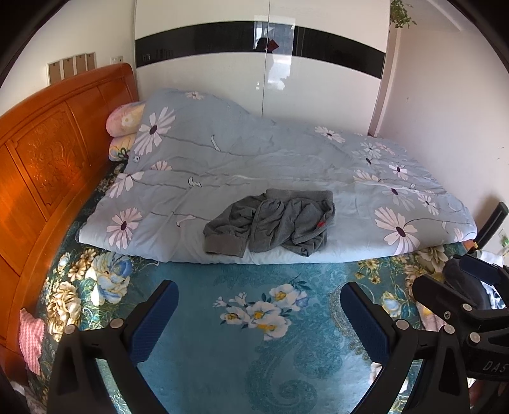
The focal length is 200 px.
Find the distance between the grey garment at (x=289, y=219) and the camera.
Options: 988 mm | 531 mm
531 mm

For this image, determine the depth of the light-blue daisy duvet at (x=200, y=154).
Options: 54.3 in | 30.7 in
30.7 in

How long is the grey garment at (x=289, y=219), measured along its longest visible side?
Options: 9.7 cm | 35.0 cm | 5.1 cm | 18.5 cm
35.0 cm

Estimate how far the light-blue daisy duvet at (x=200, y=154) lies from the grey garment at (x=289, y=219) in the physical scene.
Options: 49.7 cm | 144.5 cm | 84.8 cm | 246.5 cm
49.7 cm

